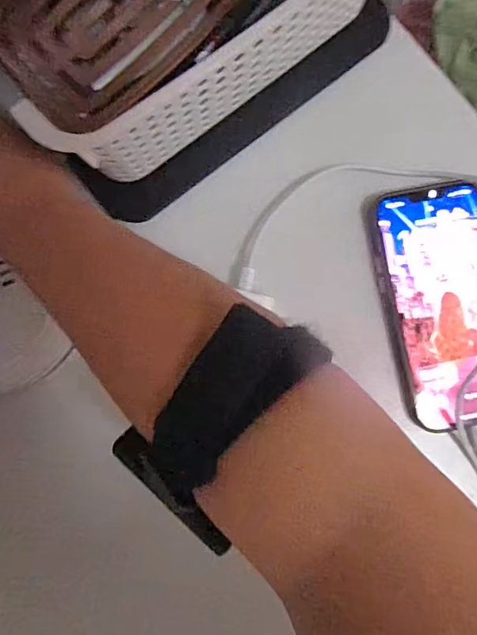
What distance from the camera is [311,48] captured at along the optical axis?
1.038ft

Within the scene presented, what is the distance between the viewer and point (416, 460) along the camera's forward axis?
0.158 meters

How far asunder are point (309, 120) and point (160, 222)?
13.0 cm

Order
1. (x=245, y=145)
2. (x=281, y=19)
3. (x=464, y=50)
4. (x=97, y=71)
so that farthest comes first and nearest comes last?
1. (x=464, y=50)
2. (x=245, y=145)
3. (x=281, y=19)
4. (x=97, y=71)

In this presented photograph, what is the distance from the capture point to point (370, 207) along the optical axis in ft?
1.065

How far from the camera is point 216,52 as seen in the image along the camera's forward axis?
0.777 feet

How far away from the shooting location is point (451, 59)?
0.399m

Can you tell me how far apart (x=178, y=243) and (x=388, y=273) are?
0.148 meters

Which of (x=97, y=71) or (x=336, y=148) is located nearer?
(x=97, y=71)

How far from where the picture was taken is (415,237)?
1.049 feet

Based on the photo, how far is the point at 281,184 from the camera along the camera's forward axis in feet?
1.135

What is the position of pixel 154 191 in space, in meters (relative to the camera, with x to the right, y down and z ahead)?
(-0.057, -0.087, 0.327)

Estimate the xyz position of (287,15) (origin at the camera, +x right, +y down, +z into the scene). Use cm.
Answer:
(2.6, -16.3, 24.9)

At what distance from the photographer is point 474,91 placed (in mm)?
403

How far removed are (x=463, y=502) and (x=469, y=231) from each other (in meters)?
0.223

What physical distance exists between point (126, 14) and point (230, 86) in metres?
0.081

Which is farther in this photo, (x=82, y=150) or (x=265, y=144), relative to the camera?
(x=265, y=144)

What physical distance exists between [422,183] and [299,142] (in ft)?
0.300

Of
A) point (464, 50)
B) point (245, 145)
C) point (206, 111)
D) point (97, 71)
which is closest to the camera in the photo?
point (97, 71)

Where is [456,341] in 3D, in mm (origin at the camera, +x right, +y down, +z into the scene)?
(145, 16, 318)

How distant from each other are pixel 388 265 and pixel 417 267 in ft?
0.062

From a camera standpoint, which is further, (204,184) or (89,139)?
(204,184)

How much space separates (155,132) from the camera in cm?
26.9
